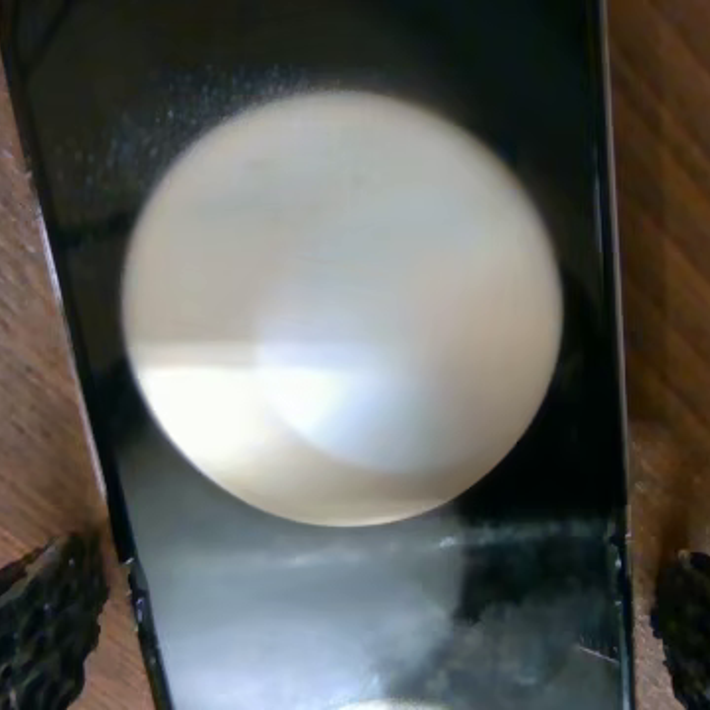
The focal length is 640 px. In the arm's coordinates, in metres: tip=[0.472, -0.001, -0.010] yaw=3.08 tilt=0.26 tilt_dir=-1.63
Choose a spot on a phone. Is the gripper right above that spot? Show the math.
Phone: pixel (454, 610)
Going straight down, the gripper lands at: (385, 575)
Offset right in the picture: about 0.011 m
Offset up in the picture: about -0.005 m
Picture right, in the arm's axes = (cos(yaw), sin(yaw)) = (cos(3.08), sin(3.08)) = (-0.998, 0.062)
Picture up, in the arm's axes = (-sin(yaw), cos(yaw)) = (-0.062, -0.998)
Move = offset right * picture right + offset up * picture up = 0.011 * (-0.998, 0.062) + (-0.005) * (-0.062, -0.998) = (-0.011, 0.006) m
Goal = tip + move = (0.472, -0.001) + (-0.011, 0.006) = (0.461, 0.005) m
Distance to move = sqrt((-0.011)^2 + 0.006^2) = 0.013 m
Lined up (within 0.02 m)? 0.013 < 0.02, so yes
